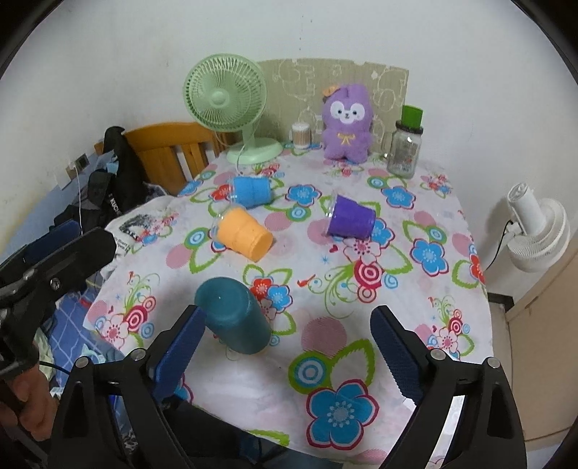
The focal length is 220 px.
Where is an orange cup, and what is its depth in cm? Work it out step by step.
Location: (244, 233)
Edges: (222, 218), (268, 252)
Size in the image = sqrt((268 - 222)**2 + (252 - 218)**2) = 57 px
Real size ~ 9.2 cm
Distance from the camera = focal length * real size / size in the image = 220 * 9.2 / 57 = 35.5 cm
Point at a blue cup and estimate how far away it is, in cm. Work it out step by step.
Location: (250, 191)
Edges: (231, 192), (272, 193)
Size in the image = sqrt((272 - 231)**2 + (193 - 192)**2) = 41 px
Real size ~ 8.0 cm
Distance from the camera = focal length * real size / size in the image = 220 * 8.0 / 41 = 42.9 cm
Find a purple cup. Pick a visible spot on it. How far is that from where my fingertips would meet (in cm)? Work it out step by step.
Where the fingertips would meet: at (289, 308), depth ~ 12.9 cm
Purple cup: at (352, 216), depth ~ 33.6 cm
Ahead = object depth - fingertip depth = 33.6 - 12.9 = 20.7 cm
Right of the fingertips ~ 10.1 cm
Down from the fingertips ~ -8.5 cm
Distance = sqrt(ahead**2 + right**2 + down**2) = sqrt(20.7**2 + 10.1**2 + (-8.5)**2) = 24.6 cm
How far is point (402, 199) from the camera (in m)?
0.443
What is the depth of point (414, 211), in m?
0.413
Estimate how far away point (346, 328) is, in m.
0.273
